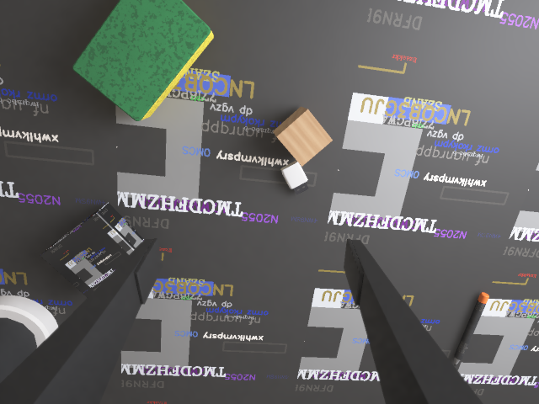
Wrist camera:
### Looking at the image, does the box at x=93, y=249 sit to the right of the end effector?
No

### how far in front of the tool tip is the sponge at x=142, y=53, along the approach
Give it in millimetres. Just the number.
146

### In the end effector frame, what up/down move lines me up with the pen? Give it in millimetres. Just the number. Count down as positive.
230

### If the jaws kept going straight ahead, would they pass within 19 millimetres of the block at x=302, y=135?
No

